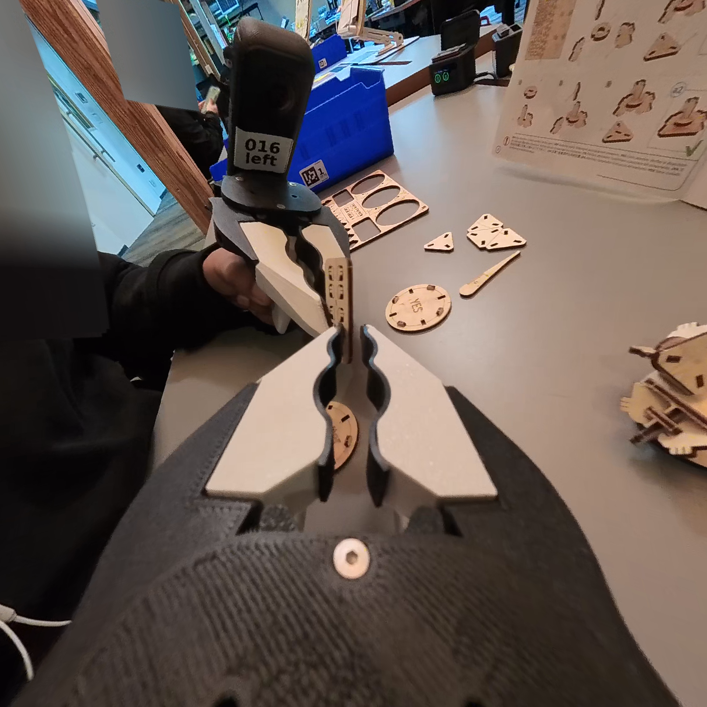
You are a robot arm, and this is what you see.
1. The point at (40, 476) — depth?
~198 mm.
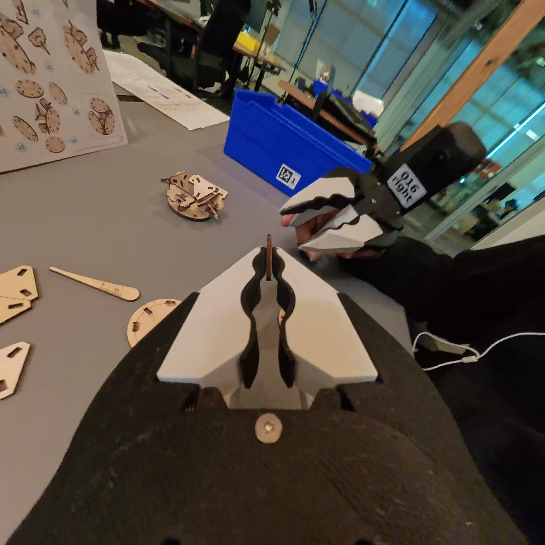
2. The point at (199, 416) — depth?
~52 mm.
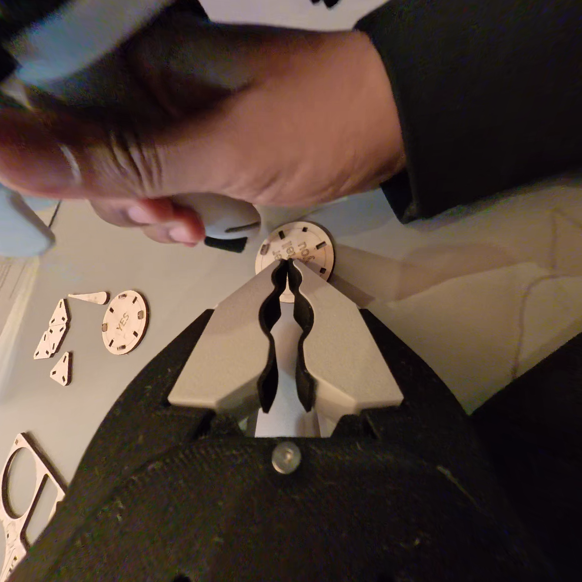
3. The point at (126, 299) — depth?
~208 mm.
